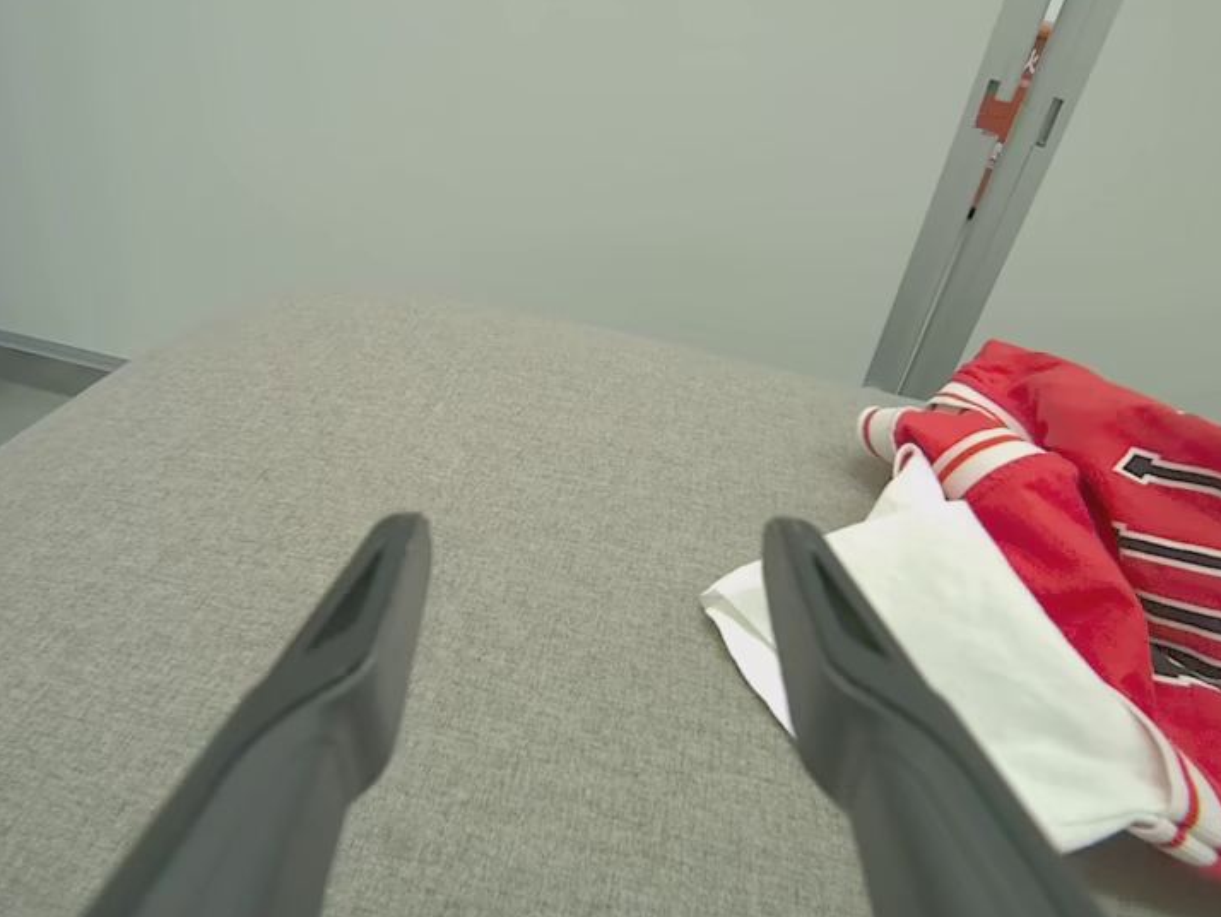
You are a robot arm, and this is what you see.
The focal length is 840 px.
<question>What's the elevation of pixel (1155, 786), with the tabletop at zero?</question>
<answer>It's 0.029 m up.</answer>
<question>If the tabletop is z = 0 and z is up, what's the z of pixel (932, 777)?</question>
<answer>Its height is 0.131 m.</answer>
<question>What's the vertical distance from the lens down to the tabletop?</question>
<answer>It's 0.189 m up.</answer>
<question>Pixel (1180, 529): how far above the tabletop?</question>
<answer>Its height is 0.033 m.</answer>
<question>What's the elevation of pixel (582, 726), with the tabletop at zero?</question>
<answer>It's 0.000 m up.</answer>
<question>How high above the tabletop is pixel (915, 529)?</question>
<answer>Its height is 0.035 m.</answer>
